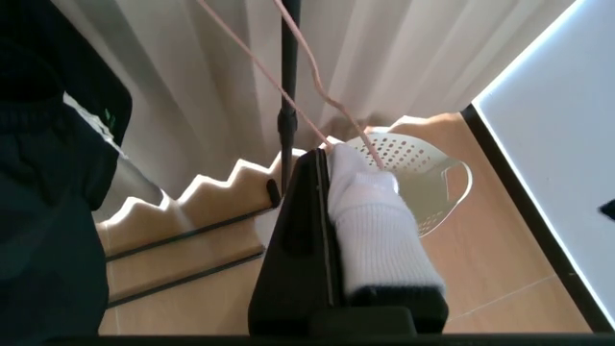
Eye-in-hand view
Work out how far the spot at 332,121 is from the camera's viewpoint. Round it. Reply in plain English.

The distance between the camera and the spot at 332,121 comes out to 131 centimeters.

Which one is deeper in the image, the spot at 209,139 or the spot at 543,283? Reply in plain English.

In terms of distance to the camera, between the spot at 543,283 and the spot at 209,139 the larger belongs to the spot at 543,283.

How far is the spot at 585,234 from where the picture was taken? Round it. Reply in plain English.

The spot at 585,234 lies at roughly 118 centimeters from the camera.

Let me know the depth of the spot at 133,63. Round it. Reply in plain English.

In camera coordinates, the spot at 133,63 has a depth of 67 centimeters.

How long would a straight line from the spot at 133,63 to the spot at 543,283 be? Round it. Reply in plain English.

In the real scene, the spot at 133,63 and the spot at 543,283 are separated by 164 centimeters, point to point.

Which is farther away in this picture, the spot at 183,127 or the spot at 520,224? Reply in plain English.

Between the spot at 183,127 and the spot at 520,224, the object deeper in the scene is the spot at 520,224.

I'm wondering how far the spot at 332,121 is from the spot at 520,224. Round it. Reply in plain English.

From the spot at 520,224 to the spot at 332,121 it is 96 centimeters.

